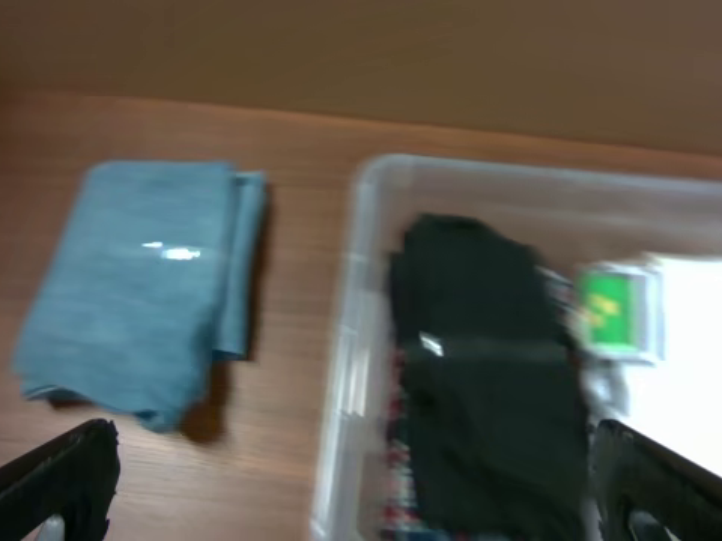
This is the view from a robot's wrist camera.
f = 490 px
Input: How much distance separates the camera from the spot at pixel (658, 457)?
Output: About 7.6 centimeters.
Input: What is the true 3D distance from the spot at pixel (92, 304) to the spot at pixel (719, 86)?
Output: About 58.9 centimeters.
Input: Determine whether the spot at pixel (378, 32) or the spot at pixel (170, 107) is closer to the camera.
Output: The spot at pixel (378, 32).
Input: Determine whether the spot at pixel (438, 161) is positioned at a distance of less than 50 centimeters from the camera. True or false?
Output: True.
